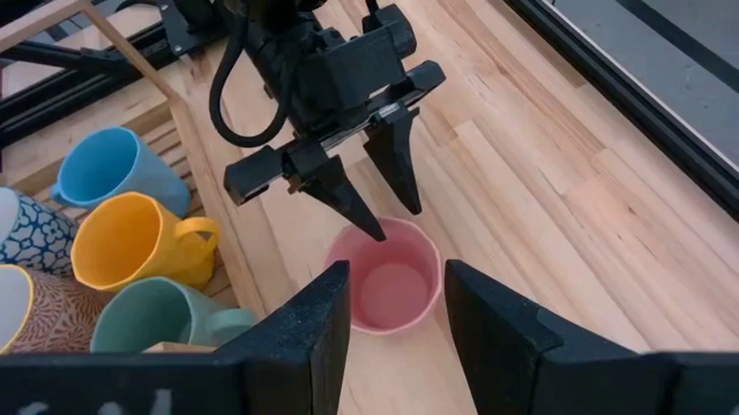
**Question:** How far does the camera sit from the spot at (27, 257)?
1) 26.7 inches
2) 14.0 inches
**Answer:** 2

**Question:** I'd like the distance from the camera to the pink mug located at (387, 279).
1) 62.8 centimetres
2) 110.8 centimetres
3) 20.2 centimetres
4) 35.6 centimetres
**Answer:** 4

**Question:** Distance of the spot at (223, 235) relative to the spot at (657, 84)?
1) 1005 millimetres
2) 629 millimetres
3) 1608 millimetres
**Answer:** 3

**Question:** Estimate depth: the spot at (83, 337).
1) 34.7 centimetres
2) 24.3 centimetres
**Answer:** 1

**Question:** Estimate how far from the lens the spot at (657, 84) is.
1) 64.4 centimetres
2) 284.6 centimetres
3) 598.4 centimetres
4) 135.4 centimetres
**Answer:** 4

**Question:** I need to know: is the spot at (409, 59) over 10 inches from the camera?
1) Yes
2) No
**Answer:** 1

